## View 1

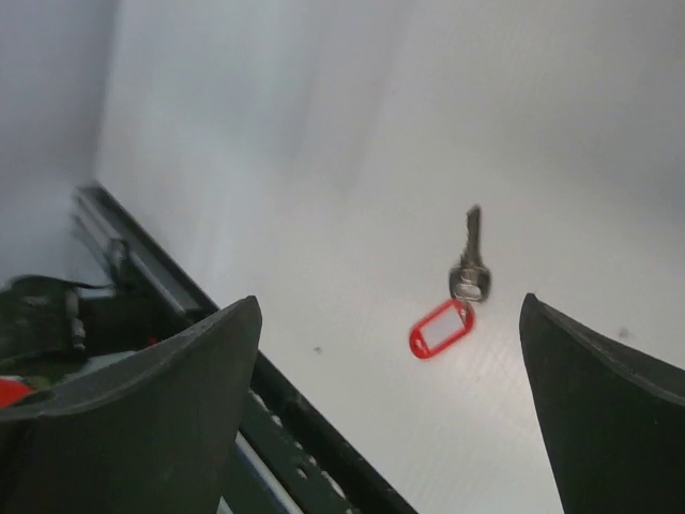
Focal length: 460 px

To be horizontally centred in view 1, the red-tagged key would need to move left.
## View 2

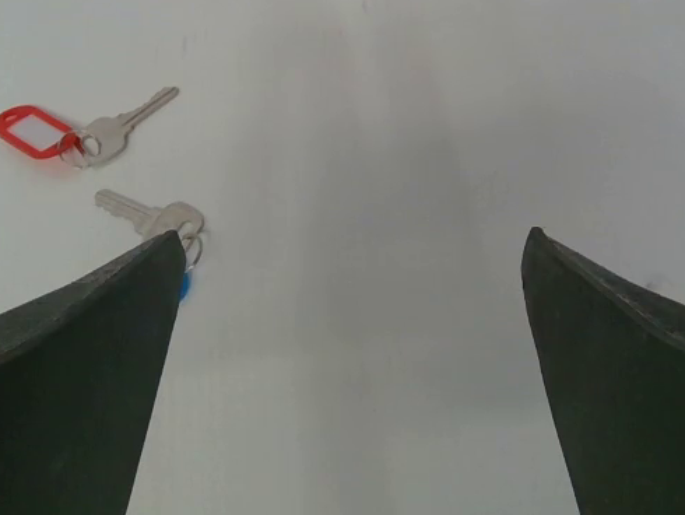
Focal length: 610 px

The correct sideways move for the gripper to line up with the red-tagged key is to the left.
